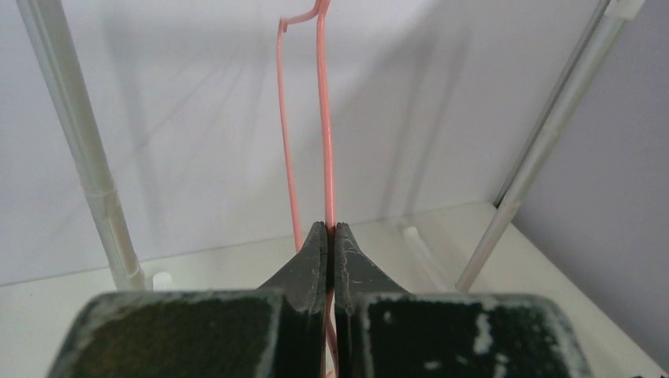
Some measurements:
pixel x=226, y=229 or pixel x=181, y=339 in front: pixel x=181, y=339
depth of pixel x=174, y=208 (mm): 591
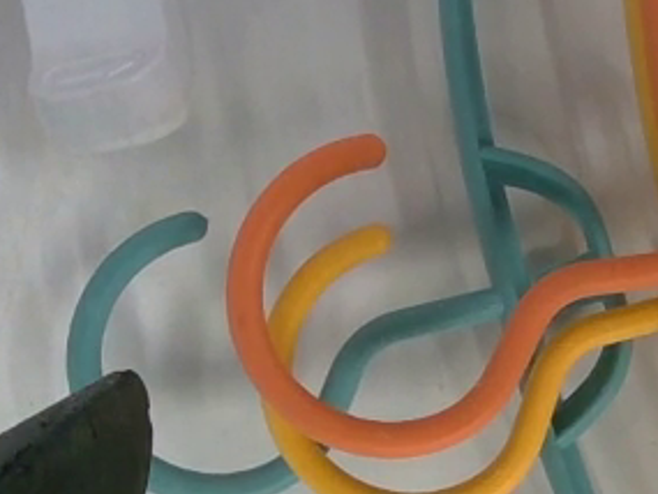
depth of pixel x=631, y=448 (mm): 214
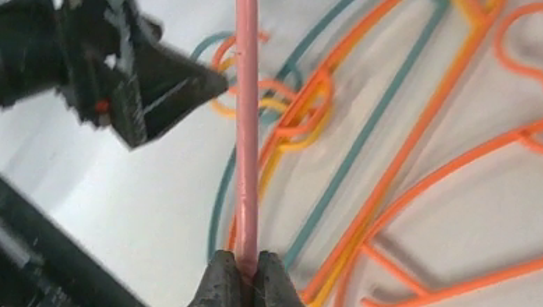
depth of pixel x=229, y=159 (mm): 505
